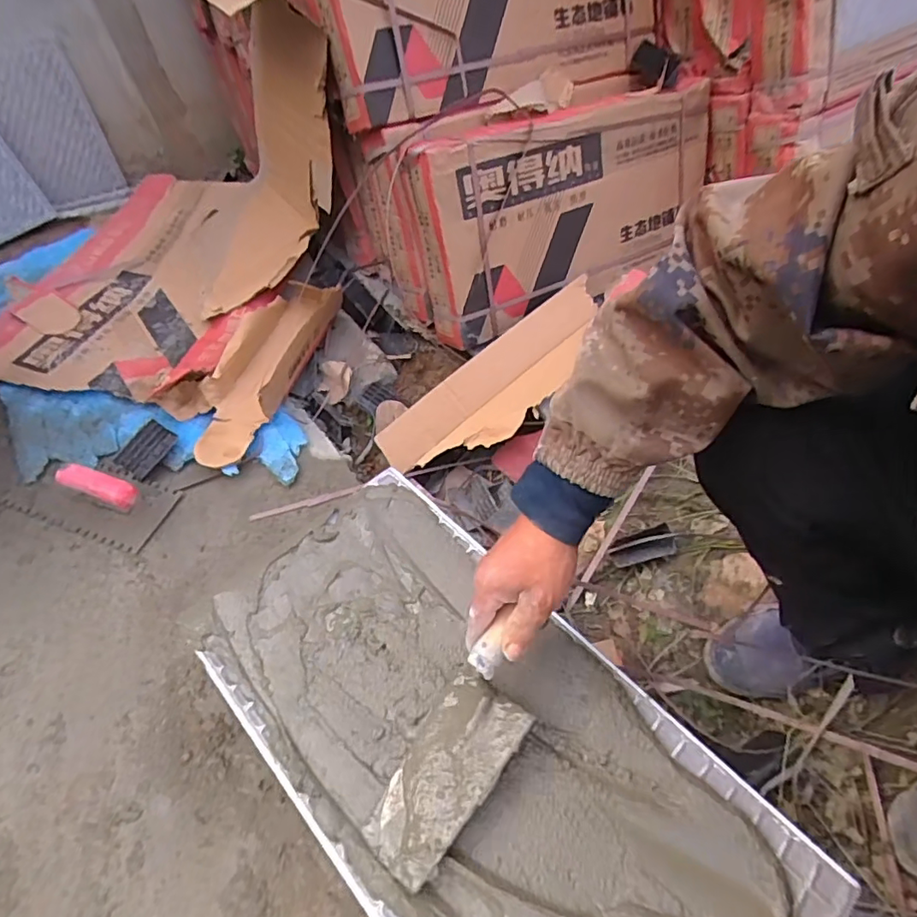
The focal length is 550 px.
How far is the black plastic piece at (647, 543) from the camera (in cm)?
80.8
